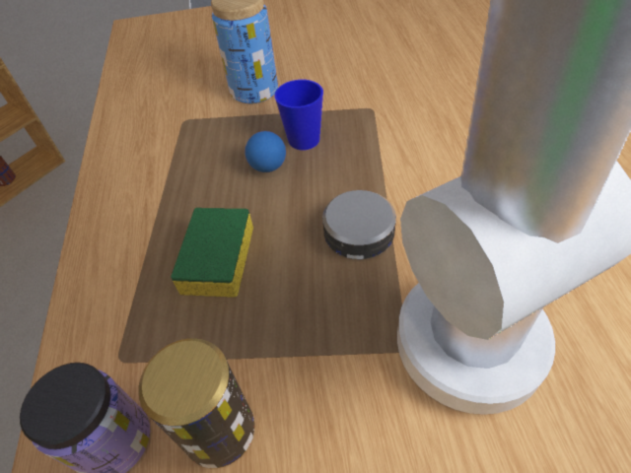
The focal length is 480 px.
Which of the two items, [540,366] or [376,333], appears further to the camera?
[376,333]

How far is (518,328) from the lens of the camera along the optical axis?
370 millimetres

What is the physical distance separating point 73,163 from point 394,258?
1953 millimetres

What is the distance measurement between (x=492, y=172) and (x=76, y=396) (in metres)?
0.336

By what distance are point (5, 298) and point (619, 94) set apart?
6.213ft

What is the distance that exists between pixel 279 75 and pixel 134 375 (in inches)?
21.44

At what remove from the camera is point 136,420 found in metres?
0.409

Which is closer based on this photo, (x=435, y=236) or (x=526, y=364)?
(x=435, y=236)

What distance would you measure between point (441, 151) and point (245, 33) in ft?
1.047

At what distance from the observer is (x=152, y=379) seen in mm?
344

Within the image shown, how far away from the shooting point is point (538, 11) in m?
0.201

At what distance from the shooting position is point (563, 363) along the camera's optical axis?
17.96 inches

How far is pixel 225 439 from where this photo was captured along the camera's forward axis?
375 millimetres

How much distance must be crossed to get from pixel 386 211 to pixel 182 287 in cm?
24.5

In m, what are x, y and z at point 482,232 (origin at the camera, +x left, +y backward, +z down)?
(-0.099, -0.280, -0.003)

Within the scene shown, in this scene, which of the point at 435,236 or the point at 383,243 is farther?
the point at 383,243

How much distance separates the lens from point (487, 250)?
10.91 inches

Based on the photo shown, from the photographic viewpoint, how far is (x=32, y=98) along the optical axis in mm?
2442

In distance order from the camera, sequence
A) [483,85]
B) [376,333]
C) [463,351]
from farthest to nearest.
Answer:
[376,333] > [463,351] > [483,85]

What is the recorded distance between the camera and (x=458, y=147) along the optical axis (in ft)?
2.173

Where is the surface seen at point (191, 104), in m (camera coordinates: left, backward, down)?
(0.201, -0.772, -0.214)

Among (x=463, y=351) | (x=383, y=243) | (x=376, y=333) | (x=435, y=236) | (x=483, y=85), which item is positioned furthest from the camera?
(x=383, y=243)

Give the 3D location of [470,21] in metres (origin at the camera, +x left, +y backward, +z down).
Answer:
(-0.288, -0.881, -0.399)
